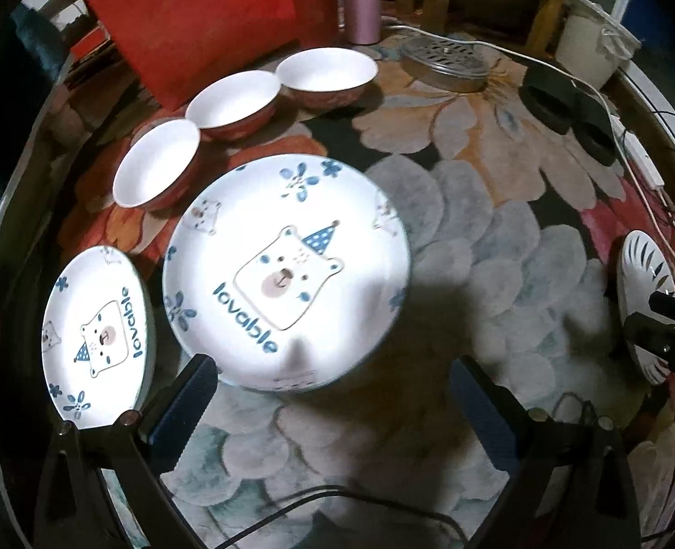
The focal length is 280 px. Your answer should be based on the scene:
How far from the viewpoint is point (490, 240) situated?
230 mm

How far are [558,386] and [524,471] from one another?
0.710ft

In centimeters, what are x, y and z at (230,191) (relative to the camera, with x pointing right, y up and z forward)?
(-9.2, 7.2, 22.3)

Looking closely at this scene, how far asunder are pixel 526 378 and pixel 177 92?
53.7 cm

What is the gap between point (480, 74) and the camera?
27.4cm

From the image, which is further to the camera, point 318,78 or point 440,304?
point 318,78

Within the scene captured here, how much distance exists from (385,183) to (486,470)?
0.272 m

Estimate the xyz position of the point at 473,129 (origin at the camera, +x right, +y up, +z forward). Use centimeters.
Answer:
(16.6, 17.7, 27.9)

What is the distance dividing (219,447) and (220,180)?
0.221 m

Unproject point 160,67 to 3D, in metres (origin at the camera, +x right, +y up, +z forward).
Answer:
(-0.235, 0.277, 0.239)

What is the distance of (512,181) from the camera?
0.252m

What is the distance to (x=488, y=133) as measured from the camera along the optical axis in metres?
0.277

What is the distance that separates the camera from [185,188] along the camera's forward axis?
0.229m

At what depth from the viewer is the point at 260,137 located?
0.912ft

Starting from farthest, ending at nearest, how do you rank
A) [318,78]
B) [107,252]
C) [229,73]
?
[229,73] > [318,78] > [107,252]

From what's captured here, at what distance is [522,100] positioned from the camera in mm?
306

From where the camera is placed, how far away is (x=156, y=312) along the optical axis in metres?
0.216

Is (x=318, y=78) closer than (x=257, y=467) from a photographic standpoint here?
No

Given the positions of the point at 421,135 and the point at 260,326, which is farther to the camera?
the point at 421,135

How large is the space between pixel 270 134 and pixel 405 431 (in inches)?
12.40

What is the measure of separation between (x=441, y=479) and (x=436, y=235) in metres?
0.205

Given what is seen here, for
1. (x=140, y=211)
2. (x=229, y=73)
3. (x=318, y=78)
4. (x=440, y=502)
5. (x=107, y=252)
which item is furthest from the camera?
(x=229, y=73)

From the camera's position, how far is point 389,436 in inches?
7.10
